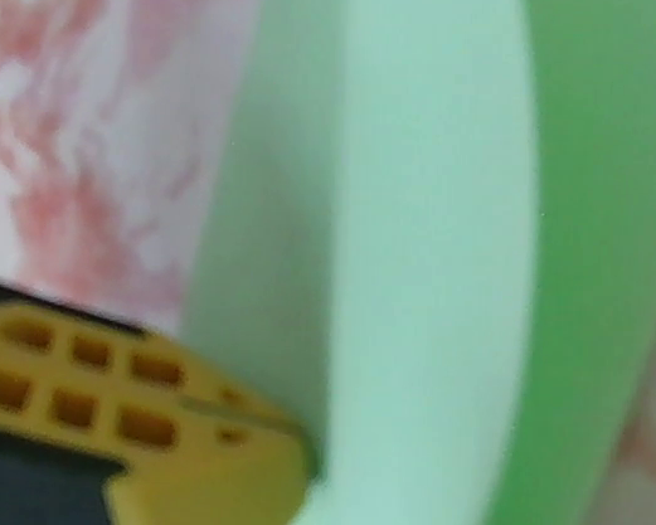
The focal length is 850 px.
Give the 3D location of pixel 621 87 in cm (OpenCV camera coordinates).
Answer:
(3.6, -2.1, 9.7)

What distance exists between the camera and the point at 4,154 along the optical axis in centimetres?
26.5

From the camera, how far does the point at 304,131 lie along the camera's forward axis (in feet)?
0.48

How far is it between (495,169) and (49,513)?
0.08 meters

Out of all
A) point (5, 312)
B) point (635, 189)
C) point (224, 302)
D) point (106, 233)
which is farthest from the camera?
point (106, 233)

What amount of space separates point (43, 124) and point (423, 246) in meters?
0.17

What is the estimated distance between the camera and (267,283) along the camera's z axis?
155 millimetres

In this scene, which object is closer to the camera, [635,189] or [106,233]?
[635,189]

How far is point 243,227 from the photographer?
0.16m

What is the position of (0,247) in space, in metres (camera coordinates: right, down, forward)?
(-0.111, -0.004, 0.268)

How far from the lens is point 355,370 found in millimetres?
122

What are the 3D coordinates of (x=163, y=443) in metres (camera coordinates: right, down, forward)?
(-0.027, 0.029, 0.132)

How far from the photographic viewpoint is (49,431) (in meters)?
0.12

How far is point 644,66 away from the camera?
0.10 metres

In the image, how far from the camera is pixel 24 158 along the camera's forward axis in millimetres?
249

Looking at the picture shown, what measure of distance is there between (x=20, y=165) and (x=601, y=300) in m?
0.20

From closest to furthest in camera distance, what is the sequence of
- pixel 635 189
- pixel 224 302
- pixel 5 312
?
pixel 635 189 < pixel 5 312 < pixel 224 302

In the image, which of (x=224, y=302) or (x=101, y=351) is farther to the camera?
(x=224, y=302)

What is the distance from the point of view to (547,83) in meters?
0.10

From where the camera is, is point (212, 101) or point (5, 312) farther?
point (212, 101)

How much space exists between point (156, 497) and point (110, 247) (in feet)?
0.33
